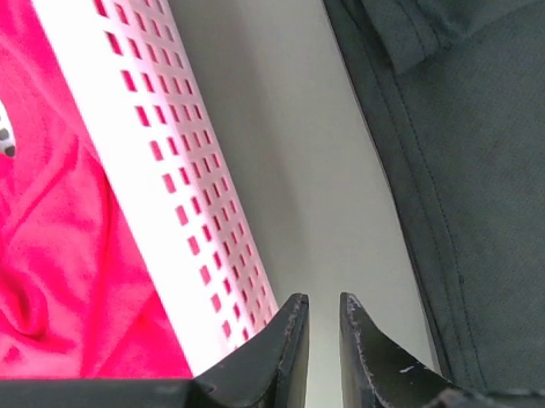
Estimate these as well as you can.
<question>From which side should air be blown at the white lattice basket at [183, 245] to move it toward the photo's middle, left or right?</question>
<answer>left</answer>
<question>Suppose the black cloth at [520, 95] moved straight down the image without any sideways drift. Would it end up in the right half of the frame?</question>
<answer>yes</answer>
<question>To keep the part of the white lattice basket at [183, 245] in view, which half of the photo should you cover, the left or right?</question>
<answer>right</answer>
